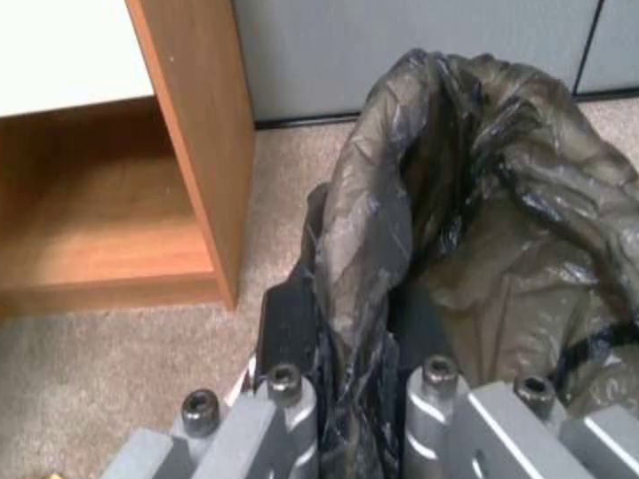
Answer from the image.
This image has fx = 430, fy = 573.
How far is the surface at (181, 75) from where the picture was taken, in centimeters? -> 41.0
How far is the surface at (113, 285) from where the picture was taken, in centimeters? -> 58.0
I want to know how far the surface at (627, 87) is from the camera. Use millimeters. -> 768
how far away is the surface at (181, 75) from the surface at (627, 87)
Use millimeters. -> 743
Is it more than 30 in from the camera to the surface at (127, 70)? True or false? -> False
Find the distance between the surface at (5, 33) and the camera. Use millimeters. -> 329
